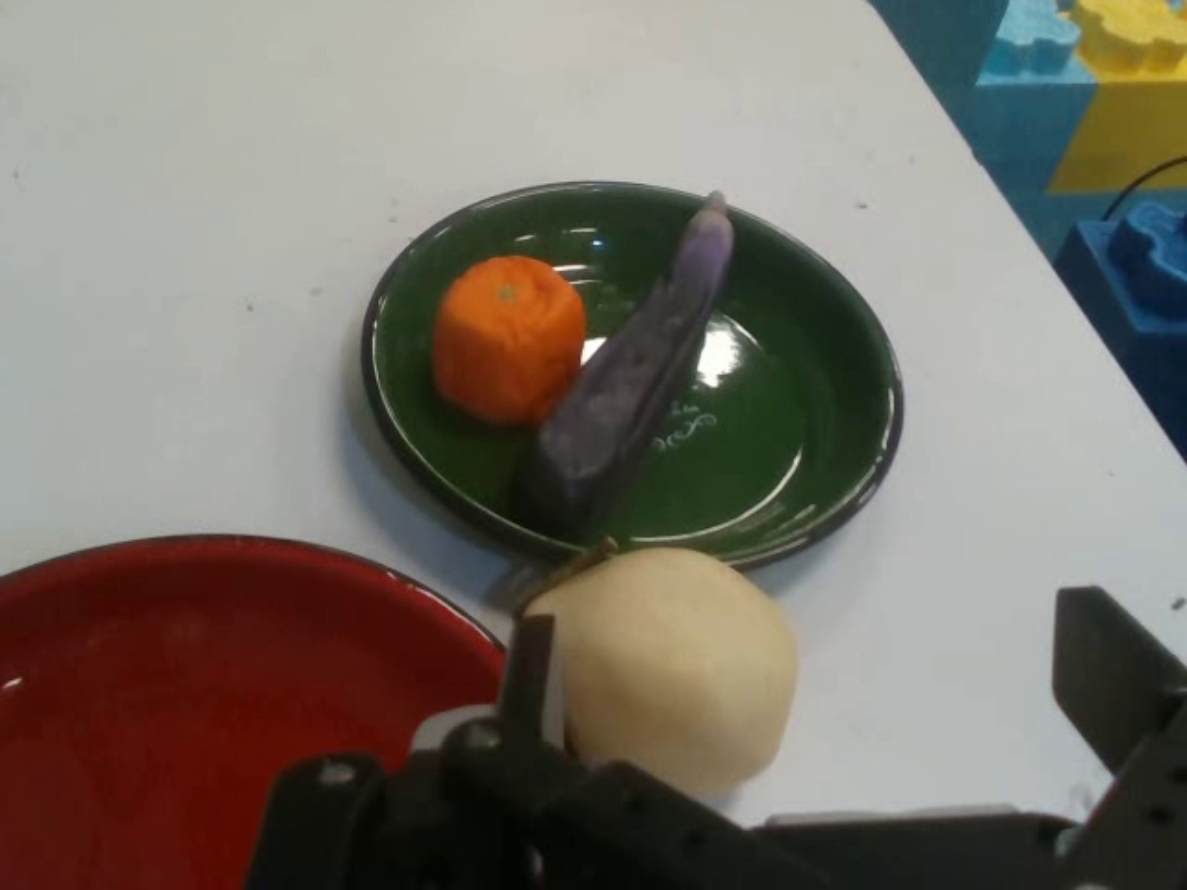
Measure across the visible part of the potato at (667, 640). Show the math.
Real size ≈ 8.1 cm
Edges: (638, 550), (718, 799)
Size in the image = √((718 − 638)² + (799 − 550)²) = 262 px
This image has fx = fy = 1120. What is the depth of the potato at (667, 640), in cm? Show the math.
Depth = focal length × real size ÷ size in the image = 1120 × 8.1 ÷ 262 = 34.6 cm
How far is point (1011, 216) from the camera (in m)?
0.615
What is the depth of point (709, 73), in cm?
67.4
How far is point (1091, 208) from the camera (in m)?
1.383
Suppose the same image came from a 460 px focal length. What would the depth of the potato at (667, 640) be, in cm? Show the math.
Depth = focal length × real size ÷ size in the image = 460 × 8.1 ÷ 262 = 14.2 cm
